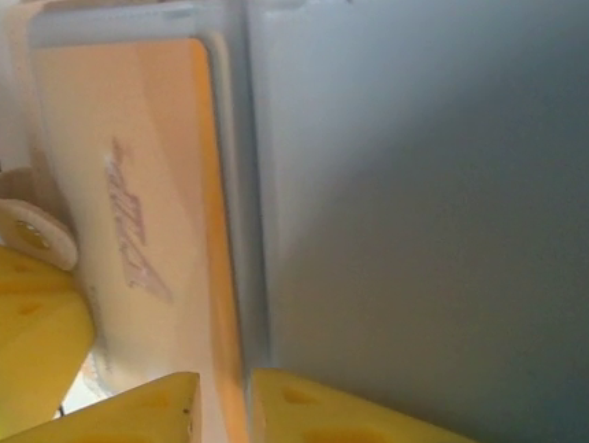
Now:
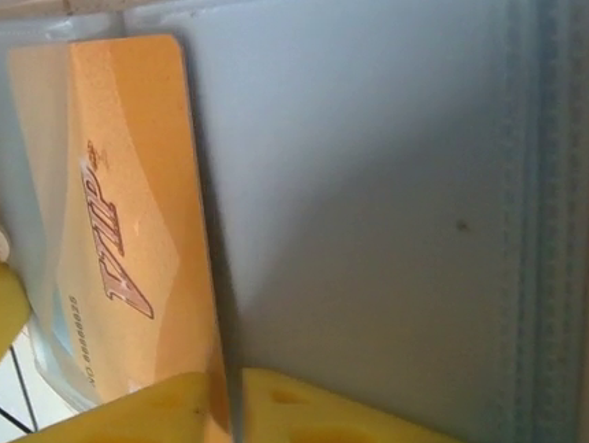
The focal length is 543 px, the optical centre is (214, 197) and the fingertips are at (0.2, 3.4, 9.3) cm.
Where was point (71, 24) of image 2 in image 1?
[165, 11]
